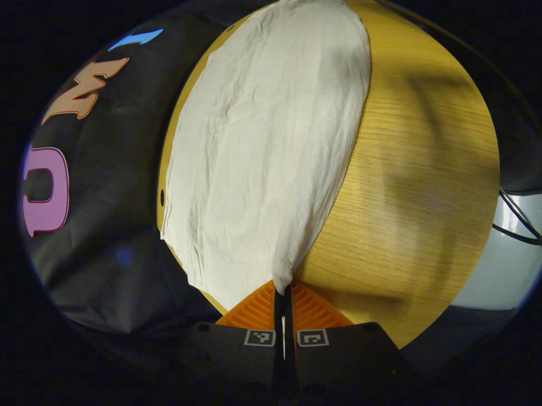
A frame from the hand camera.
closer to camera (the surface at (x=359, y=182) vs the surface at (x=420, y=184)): The surface at (x=420, y=184)
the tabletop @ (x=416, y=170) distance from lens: 71 millimetres
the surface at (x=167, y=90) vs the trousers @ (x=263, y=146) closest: The trousers @ (x=263, y=146)
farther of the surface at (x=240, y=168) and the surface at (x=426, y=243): The surface at (x=240, y=168)
